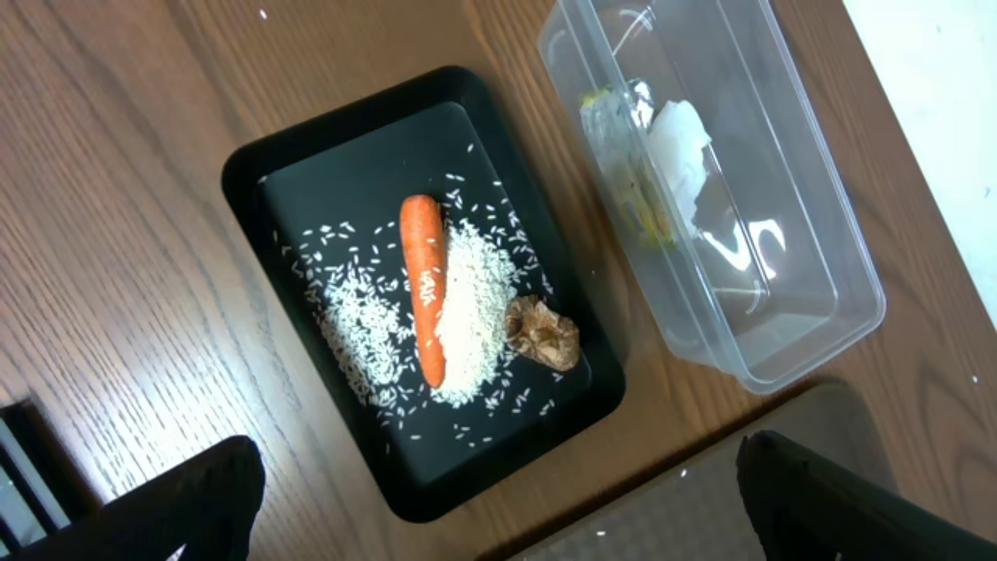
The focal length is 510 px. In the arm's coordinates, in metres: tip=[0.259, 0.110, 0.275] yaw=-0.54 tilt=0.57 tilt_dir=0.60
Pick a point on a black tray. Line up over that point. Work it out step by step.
Black tray: pixel (331, 172)
Spot straight below the gripper: (399, 346)
Offset right in the image ≈ -0.051 m
Offset up in the image ≈ 0.124 m
Image right, in the arm's axes = (cos(yaw), sin(yaw)) = (cos(-0.54), sin(-0.54)) = (0.858, -0.514)
Image up, in the arm's axes = (-sin(yaw), cos(yaw)) = (0.514, 0.858)
Move = offset right × image right + offset up × image up = -0.051 × (0.858, -0.514) + 0.124 × (0.514, 0.858) = (0.020, 0.133) m
Target = tip + move = (0.259, 0.110) + (0.020, 0.133) = (0.279, 0.243) m
Distance to move = √(0.020² + 0.133²) = 0.134 m
Already lined up (within 0.02 m)? 0.134 ≥ 0.02, so no
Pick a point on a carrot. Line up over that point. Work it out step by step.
Carrot: pixel (421, 225)
Spot straight below the gripper: (399, 346)
Offset right in the image ≈ 0.011 m
Offset up in the image ≈ 0.086 m
Image right, in the arm's axes = (cos(yaw), sin(yaw)) = (cos(-0.54), sin(-0.54)) = (0.858, -0.514)
Image up, in the arm's axes = (-sin(yaw), cos(yaw)) = (0.514, 0.858)
Move = offset right × image right + offset up × image up = 0.011 × (0.858, -0.514) + 0.086 × (0.514, 0.858) = (0.054, 0.068) m
Target = tip + move = (0.259, 0.110) + (0.054, 0.068) = (0.313, 0.178) m
Distance to move = √(0.054² + 0.068²) = 0.087 m
Already lined up (within 0.02 m)? 0.087 ≥ 0.02, so no
